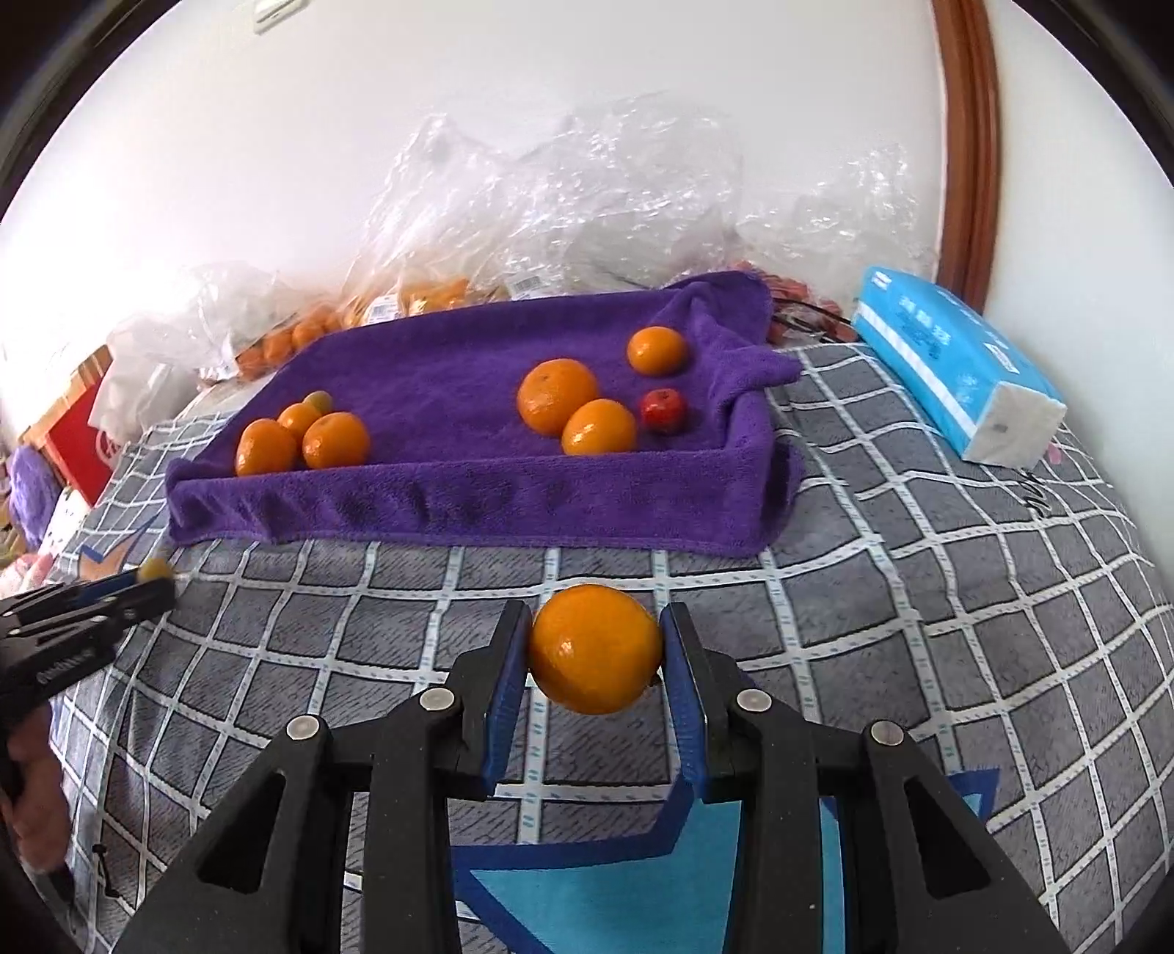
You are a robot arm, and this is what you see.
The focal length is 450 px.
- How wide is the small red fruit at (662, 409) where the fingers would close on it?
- 2.4cm
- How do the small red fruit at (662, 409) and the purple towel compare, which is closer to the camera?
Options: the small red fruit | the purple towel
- the purple towel
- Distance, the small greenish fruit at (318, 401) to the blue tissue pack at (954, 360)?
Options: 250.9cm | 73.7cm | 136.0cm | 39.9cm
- 39.9cm
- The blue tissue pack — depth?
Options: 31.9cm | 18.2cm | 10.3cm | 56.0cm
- 18.2cm
